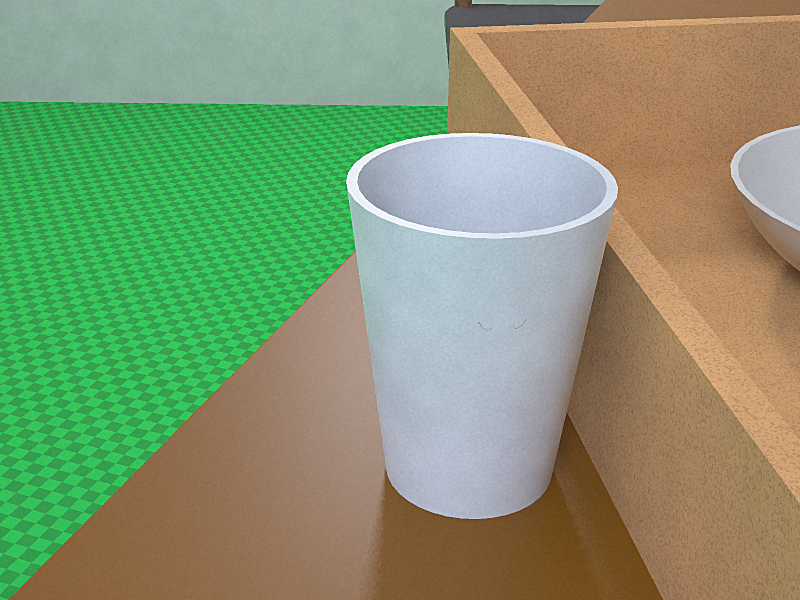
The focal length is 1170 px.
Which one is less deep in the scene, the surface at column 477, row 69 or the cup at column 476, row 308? cup at column 476, row 308
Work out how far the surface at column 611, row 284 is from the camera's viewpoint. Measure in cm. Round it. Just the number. 35
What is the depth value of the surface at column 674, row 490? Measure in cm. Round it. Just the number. 31
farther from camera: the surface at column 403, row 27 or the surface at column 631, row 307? surface at column 403, row 27
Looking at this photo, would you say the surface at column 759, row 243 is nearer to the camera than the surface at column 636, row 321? no
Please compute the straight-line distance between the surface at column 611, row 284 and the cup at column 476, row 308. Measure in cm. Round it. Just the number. 6
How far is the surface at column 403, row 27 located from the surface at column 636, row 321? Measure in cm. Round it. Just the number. 252
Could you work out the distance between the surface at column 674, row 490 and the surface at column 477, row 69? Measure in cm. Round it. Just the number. 25
